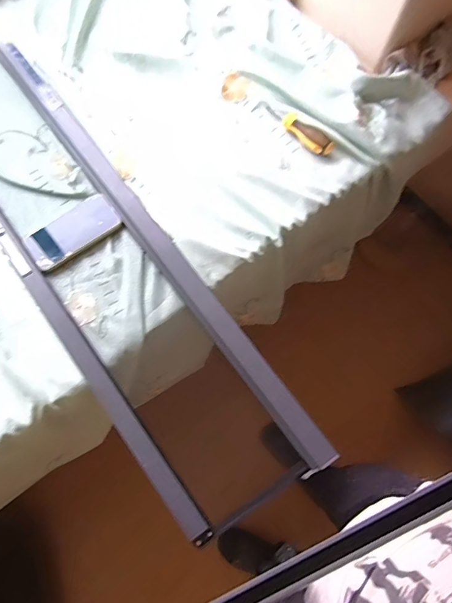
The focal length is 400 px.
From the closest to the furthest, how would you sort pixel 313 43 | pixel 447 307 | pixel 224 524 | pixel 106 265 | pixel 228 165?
pixel 224 524 → pixel 106 265 → pixel 228 165 → pixel 313 43 → pixel 447 307

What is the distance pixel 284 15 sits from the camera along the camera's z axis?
2.966ft

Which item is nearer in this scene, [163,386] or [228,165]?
[228,165]

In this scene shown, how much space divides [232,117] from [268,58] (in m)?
0.139

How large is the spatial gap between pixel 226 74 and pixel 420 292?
4.615 ft

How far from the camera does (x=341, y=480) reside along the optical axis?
32.57 inches

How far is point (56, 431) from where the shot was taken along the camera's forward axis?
64.4cm

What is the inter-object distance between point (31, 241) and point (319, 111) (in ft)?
1.887

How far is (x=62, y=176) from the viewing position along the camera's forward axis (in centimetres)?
73.5

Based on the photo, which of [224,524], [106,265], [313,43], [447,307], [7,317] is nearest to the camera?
[224,524]

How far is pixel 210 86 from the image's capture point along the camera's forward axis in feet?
2.728

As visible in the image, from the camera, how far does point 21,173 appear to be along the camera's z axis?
28.92 inches

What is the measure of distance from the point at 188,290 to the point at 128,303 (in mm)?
103

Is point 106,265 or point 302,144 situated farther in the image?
point 302,144

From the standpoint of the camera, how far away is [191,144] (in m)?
0.787

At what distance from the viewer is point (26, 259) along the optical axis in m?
0.663

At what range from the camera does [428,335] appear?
1.930 metres

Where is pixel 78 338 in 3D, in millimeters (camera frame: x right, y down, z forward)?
(-238, 62, 618)

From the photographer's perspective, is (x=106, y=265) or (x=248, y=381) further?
(x=106, y=265)

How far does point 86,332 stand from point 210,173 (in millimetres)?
365

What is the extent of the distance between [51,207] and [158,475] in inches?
19.64

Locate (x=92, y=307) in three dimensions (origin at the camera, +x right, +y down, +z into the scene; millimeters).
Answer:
(-224, 14, 651)

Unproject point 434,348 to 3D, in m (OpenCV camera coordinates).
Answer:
(0.969, 0.237, 1.935)
